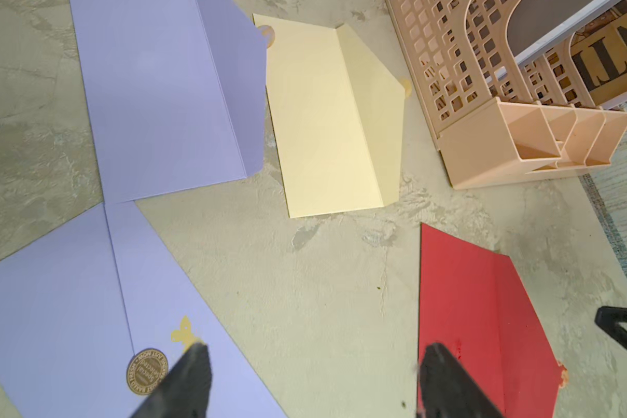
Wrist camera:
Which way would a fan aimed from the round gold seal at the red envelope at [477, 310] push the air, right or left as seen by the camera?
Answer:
Right.
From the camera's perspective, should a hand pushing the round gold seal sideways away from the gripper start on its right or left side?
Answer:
Right.
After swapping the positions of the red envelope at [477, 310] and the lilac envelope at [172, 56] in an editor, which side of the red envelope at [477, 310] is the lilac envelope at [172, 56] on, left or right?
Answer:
Right.
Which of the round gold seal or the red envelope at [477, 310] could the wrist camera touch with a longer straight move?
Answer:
The red envelope.
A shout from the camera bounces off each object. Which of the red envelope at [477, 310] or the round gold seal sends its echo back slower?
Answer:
The red envelope.
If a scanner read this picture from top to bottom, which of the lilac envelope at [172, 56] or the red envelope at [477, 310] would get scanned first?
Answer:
The lilac envelope.
